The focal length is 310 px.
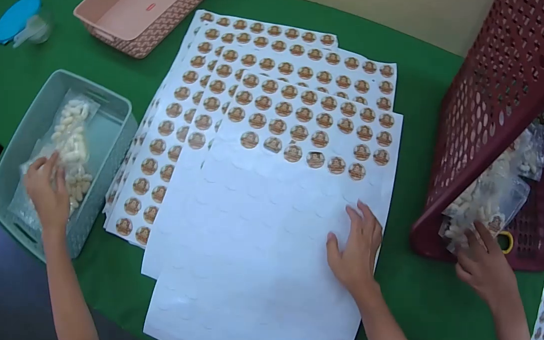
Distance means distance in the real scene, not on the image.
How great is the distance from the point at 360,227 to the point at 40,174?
485 mm

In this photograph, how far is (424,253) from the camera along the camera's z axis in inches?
17.52

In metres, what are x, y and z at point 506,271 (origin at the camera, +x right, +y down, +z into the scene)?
(0.331, 0.164, 0.329)

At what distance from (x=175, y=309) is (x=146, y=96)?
0.388 meters

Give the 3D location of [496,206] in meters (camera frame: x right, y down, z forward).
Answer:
(0.369, 0.078, 0.408)

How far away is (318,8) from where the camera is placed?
2.175 ft

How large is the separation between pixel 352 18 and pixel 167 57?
0.437 meters

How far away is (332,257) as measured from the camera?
1.430 feet

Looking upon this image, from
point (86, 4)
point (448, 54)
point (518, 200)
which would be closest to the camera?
point (518, 200)

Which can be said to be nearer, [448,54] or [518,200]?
[518,200]

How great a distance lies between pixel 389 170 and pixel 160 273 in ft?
1.389

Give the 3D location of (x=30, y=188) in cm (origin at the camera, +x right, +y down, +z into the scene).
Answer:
(-36.4, 4.7, 36.0)

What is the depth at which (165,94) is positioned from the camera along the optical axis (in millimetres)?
550

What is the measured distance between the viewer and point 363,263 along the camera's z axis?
1.381ft

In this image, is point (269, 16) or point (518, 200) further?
point (269, 16)

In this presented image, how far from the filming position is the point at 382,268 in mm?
460

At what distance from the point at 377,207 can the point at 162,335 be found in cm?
41.3

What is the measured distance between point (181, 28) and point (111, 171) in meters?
0.344

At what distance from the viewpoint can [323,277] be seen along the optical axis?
1.487ft

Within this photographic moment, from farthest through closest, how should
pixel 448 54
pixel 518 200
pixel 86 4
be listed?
pixel 448 54 → pixel 86 4 → pixel 518 200

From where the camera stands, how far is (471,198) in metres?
0.445

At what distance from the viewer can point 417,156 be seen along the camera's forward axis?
1.697 feet
